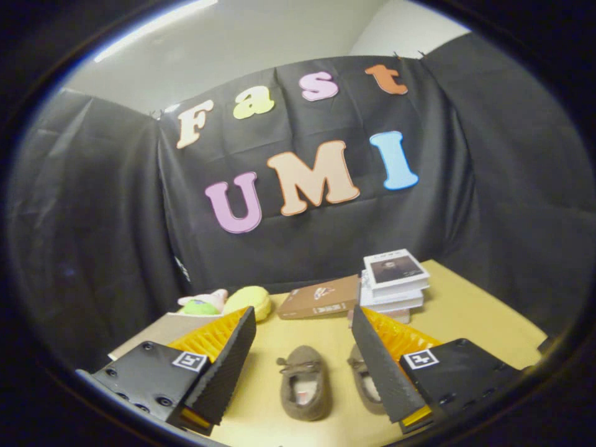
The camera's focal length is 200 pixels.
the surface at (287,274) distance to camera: 96.6 cm
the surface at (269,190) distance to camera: 92.1 cm
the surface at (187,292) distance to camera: 107.4 cm
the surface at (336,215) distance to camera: 87.7 cm
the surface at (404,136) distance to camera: 75.7 cm
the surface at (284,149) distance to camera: 87.6 cm
